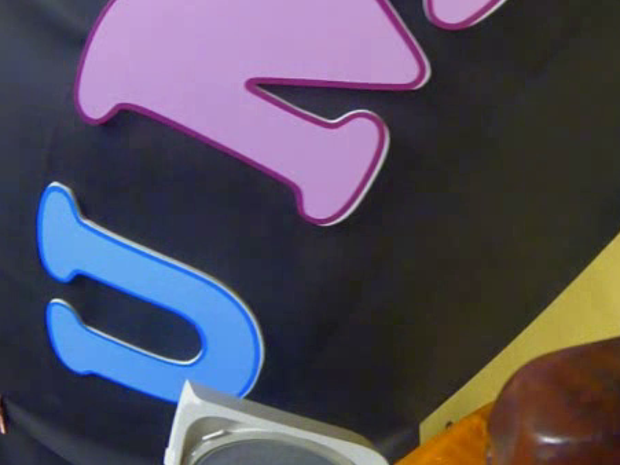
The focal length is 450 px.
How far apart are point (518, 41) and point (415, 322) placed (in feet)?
1.196

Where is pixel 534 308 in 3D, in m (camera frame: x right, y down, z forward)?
(0.282, 0.117, 0.508)

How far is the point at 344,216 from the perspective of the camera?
1.325 feet

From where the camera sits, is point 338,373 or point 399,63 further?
point 338,373

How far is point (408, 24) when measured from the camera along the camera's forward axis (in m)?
0.297

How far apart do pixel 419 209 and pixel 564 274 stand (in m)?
0.229

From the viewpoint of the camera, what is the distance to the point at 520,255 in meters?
0.443

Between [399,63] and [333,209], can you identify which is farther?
[333,209]

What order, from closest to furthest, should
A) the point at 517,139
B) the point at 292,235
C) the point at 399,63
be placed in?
1. the point at 399,63
2. the point at 517,139
3. the point at 292,235

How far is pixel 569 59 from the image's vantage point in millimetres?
309

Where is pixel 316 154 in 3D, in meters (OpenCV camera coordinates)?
(0.004, -0.071, 0.365)

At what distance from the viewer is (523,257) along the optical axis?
447mm

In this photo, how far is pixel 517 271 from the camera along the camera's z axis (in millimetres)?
461

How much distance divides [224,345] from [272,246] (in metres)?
0.170

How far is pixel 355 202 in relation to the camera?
0.394m

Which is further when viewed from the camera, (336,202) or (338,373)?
(338,373)

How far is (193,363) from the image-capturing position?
0.525 m

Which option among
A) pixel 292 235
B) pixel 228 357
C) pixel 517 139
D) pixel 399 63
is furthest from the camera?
pixel 228 357

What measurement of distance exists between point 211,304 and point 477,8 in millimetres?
406

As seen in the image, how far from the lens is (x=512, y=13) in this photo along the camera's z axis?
11.29 inches

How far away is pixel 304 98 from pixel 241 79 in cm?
5.6

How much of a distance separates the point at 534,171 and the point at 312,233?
0.734 feet

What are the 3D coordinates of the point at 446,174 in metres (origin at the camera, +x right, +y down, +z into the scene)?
(0.121, -0.060, 0.379)
